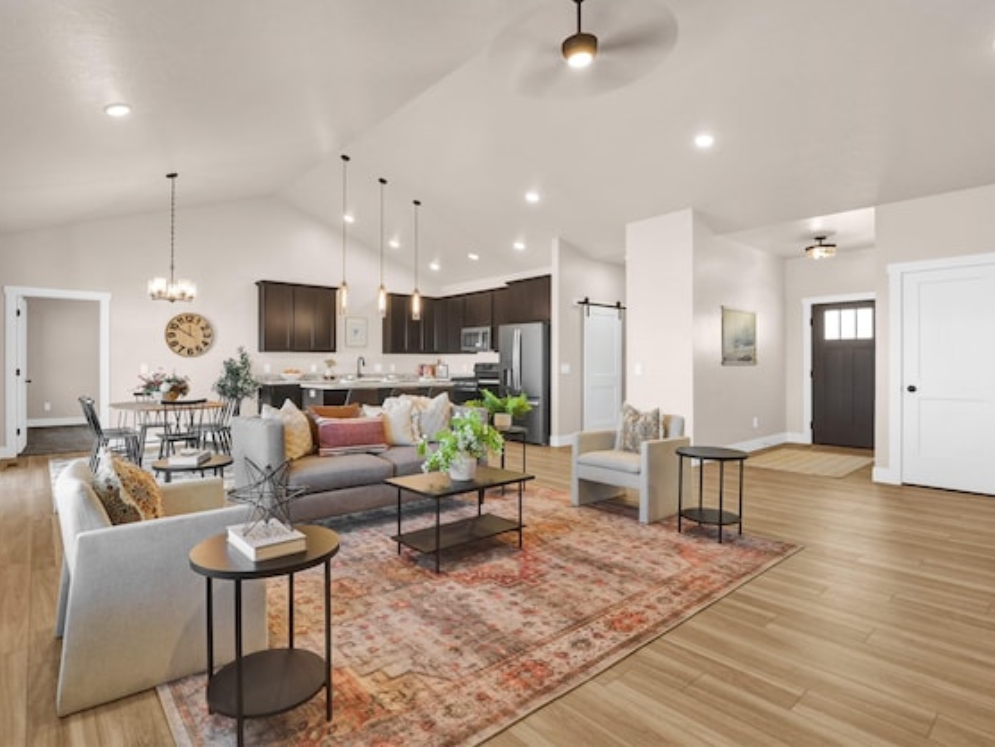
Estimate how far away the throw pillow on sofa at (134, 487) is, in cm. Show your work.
Opposite edges: (120, 456), (147, 519)
Real size ~ 29.4 cm
Size in pixels = sqrt((147 - 120)**2 + (519 - 456)**2) = 69 px
Focal length ~ 560 px
Distance = focal length * real size / size in pixels = 560 * 29.4 / 69 = 238.6 cm
